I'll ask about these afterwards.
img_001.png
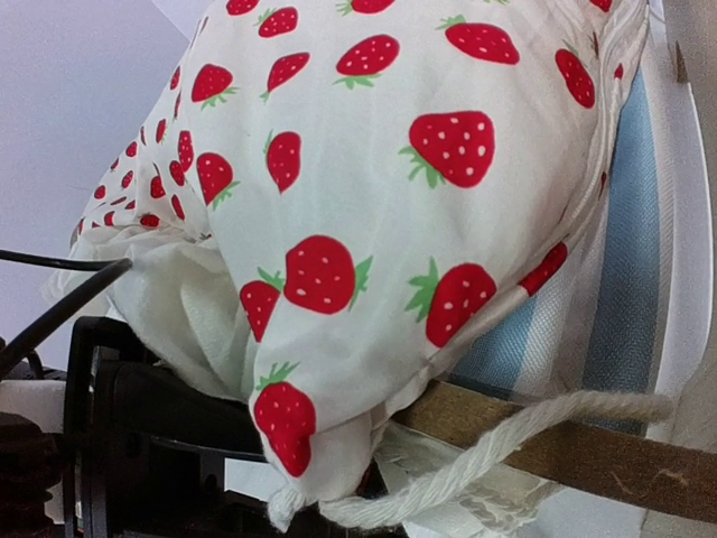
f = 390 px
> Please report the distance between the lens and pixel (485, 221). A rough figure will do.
7 centimetres
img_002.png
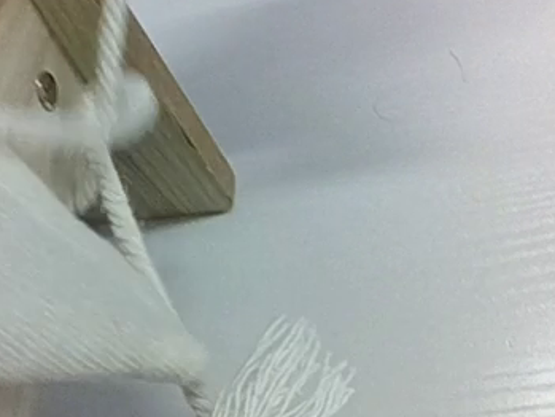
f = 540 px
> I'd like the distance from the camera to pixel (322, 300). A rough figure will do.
18 centimetres
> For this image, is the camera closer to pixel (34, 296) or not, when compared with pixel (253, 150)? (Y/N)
Y
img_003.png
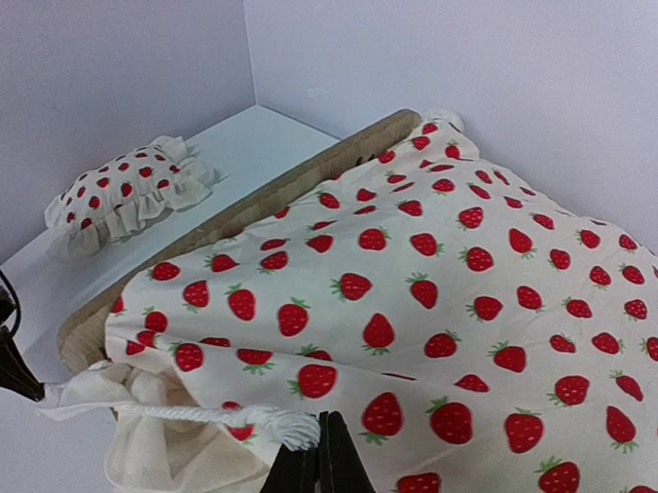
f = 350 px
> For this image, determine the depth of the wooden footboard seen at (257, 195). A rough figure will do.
25 centimetres
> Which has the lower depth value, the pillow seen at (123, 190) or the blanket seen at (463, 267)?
the blanket
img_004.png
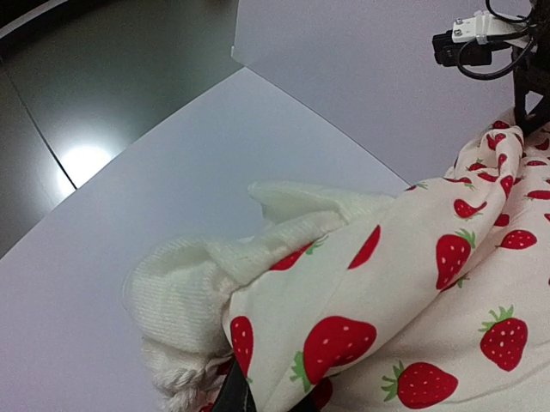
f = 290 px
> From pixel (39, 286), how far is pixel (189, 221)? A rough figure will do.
31 centimetres
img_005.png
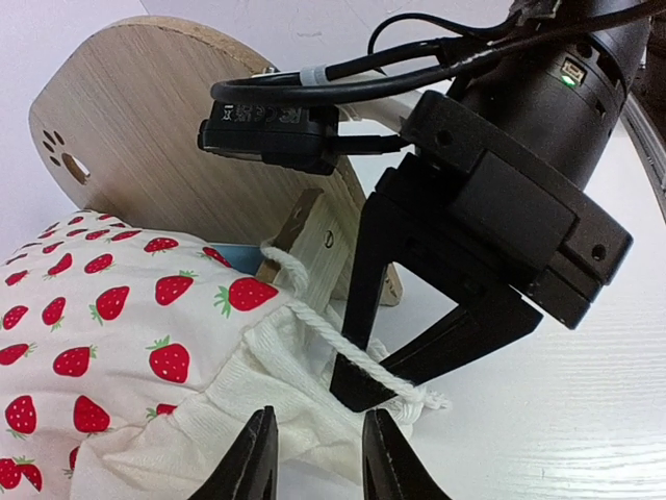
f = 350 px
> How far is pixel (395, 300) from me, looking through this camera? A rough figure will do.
26 centimetres
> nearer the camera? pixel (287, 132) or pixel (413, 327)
pixel (287, 132)
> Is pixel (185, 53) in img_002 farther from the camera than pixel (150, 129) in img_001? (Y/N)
Y
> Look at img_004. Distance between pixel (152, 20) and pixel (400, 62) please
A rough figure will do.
78 centimetres
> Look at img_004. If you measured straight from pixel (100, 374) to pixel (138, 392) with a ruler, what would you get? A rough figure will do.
7 centimetres
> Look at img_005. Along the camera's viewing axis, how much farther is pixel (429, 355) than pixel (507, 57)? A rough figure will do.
2 centimetres
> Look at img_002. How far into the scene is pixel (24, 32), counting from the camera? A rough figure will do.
11 centimetres
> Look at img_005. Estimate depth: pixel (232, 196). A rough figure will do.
23 centimetres
